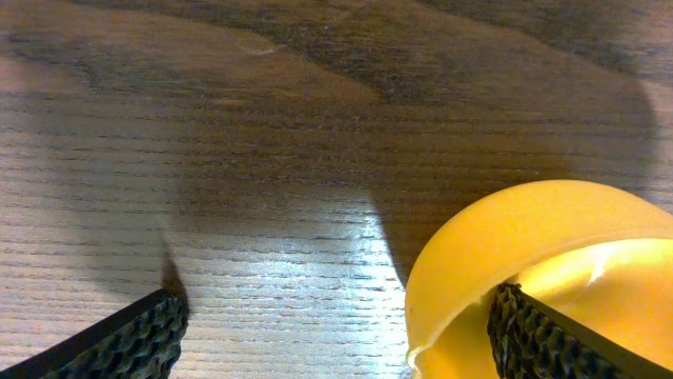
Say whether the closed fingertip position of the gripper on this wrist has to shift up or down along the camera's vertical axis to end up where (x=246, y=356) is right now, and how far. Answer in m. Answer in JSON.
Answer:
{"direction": "down", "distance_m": 0.018}

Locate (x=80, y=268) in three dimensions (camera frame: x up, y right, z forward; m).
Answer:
(-0.021, -0.068, 0.089)

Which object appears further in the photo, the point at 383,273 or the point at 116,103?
the point at 383,273

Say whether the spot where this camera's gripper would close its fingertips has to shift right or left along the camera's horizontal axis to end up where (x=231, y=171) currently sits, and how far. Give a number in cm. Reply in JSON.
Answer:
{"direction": "left", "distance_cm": 2.4}

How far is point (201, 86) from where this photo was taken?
7.0cm

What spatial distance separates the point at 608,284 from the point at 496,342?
0.110ft

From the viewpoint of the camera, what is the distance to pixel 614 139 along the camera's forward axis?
0.255ft

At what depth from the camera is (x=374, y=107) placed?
2.87 inches

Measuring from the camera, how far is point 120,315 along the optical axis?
0.075 m

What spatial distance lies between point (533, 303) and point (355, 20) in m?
0.075

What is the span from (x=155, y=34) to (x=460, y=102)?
0.206 feet

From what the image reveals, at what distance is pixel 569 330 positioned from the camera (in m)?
0.068

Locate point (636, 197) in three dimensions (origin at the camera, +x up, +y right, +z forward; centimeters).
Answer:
(-0.2, 6.8, 7.7)

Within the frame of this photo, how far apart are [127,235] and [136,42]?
0.046m

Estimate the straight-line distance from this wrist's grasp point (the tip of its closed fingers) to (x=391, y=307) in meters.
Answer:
0.016

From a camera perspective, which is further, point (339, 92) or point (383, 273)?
point (383, 273)

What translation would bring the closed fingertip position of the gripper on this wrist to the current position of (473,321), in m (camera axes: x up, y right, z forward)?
(-0.004, 0.040, 0.003)

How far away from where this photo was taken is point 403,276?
0.093 metres

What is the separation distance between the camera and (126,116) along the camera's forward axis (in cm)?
7.2

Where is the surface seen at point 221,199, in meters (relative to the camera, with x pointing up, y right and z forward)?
(-0.002, -0.028, 0.081)

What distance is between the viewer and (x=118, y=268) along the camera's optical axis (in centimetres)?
9.0

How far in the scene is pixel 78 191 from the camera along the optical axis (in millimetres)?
79

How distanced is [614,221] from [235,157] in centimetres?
8.1

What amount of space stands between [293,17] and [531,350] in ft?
0.291
